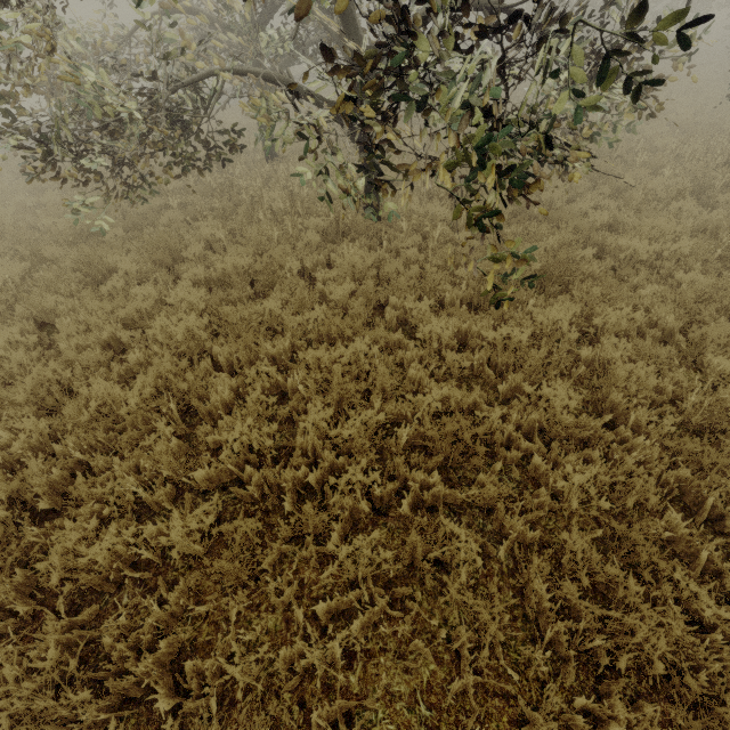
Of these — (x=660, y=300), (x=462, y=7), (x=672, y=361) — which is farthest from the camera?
(x=660, y=300)

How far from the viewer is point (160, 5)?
512 centimetres

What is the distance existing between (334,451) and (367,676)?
81.7 inches

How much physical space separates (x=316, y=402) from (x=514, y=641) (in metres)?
2.93

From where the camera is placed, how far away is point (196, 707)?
249 cm

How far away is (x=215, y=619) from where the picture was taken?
3.12 metres

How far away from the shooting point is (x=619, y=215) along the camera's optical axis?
7.82 m

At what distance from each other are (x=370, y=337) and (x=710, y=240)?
6639 millimetres

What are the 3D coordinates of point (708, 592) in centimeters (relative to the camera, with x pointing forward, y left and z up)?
(305, -287, -190)

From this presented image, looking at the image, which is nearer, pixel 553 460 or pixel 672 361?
pixel 553 460

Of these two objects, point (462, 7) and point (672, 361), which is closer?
point (462, 7)

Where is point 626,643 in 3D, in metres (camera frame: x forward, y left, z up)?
(2.66, -1.91, -2.03)

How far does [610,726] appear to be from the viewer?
2.44 metres

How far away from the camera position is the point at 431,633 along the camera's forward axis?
9.77 ft

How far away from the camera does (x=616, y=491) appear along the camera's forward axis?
3.54 m

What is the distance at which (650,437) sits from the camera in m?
3.92

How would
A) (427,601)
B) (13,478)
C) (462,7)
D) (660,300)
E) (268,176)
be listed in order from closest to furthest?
(462,7) < (427,601) < (13,478) < (660,300) < (268,176)

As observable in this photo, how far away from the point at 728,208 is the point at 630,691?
1031 centimetres

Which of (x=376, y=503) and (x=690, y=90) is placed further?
(x=690, y=90)

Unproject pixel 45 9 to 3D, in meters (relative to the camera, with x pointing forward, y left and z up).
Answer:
(3.58, 3.14, 3.49)

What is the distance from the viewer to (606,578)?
304 centimetres

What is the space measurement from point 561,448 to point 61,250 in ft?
32.4

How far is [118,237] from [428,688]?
395 inches
